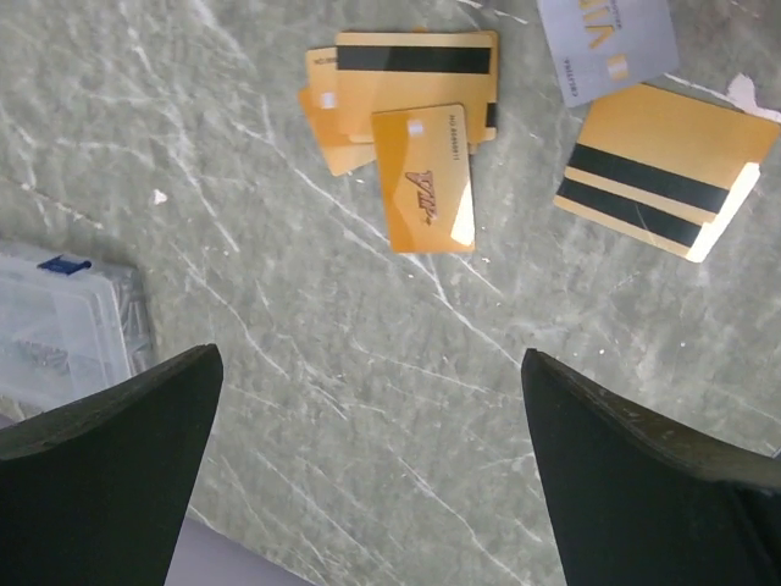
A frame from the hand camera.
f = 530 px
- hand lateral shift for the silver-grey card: right: 11.0 centimetres
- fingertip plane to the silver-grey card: 17.6 centimetres
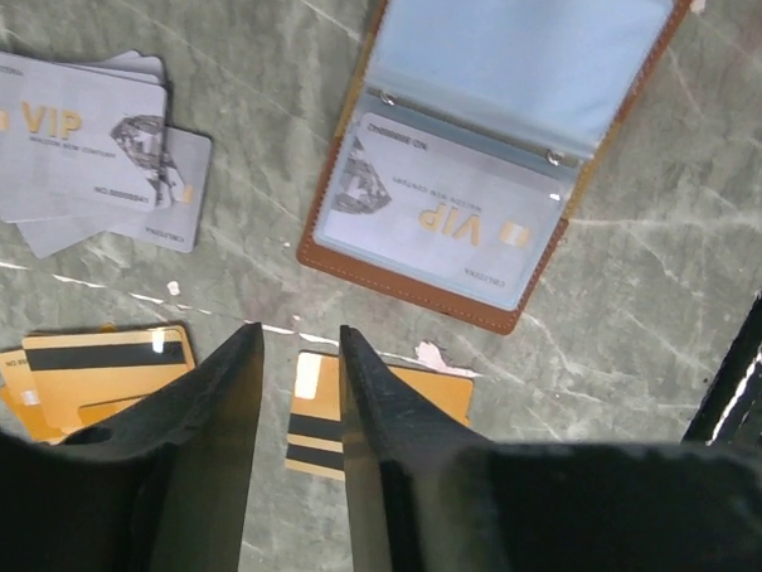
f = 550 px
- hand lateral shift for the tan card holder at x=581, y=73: right: 10.0 centimetres
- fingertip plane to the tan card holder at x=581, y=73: 10.3 centimetres
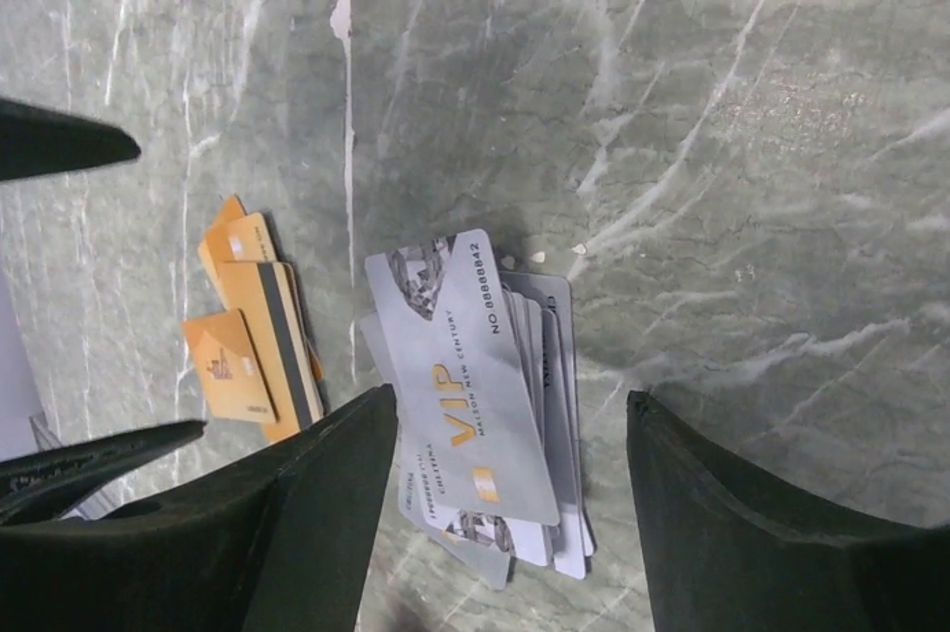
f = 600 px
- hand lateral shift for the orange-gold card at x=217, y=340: left: 14.5 centimetres
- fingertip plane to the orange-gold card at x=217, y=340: 9.7 centimetres
